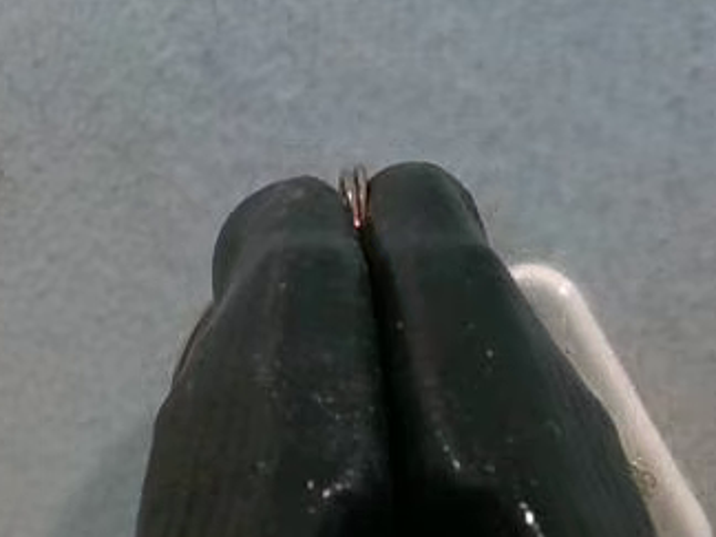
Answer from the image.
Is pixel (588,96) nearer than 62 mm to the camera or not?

No

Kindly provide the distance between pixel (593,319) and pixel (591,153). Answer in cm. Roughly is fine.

Roughly 2 cm.

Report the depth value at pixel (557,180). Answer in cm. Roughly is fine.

I'd say 11 cm.

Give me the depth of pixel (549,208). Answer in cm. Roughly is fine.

It's about 11 cm away.

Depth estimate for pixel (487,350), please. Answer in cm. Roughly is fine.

Pixel (487,350) sits about 7 cm away.

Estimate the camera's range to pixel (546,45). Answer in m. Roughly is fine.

I'd estimate 0.11 m.

